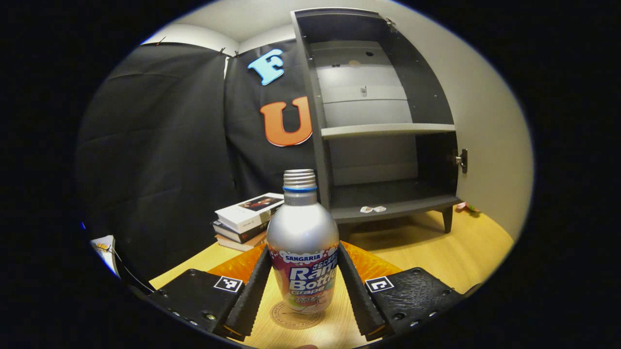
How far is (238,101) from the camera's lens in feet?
2.504

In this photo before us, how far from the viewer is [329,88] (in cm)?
51.1

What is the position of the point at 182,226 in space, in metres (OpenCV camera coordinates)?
(-0.630, 0.286, 0.544)

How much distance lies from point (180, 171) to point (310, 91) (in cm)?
71.8

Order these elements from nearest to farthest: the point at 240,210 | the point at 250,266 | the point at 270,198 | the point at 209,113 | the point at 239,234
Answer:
the point at 250,266 → the point at 239,234 → the point at 240,210 → the point at 270,198 → the point at 209,113

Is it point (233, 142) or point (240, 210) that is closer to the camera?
point (240, 210)

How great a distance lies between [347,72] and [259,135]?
565mm

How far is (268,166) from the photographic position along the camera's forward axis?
2.593 feet

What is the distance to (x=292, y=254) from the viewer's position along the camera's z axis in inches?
3.68

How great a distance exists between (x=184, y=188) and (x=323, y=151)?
2.345 feet

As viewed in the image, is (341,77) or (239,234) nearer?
(239,234)

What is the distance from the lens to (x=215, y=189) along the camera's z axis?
0.729 m

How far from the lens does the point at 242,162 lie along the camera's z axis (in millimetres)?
827

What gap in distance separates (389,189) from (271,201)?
0.384 m

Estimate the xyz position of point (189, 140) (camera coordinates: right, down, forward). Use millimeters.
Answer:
(-606, -209, 605)

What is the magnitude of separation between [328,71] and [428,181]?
0.609 metres

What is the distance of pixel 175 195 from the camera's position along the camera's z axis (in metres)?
0.542

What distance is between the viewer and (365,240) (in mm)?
378

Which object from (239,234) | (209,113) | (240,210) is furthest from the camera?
(209,113)

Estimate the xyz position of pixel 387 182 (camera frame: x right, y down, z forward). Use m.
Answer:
(0.282, 0.023, 0.502)

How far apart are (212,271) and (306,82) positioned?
35.6 cm

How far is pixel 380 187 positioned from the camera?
451 mm

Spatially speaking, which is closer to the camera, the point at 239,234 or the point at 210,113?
the point at 239,234
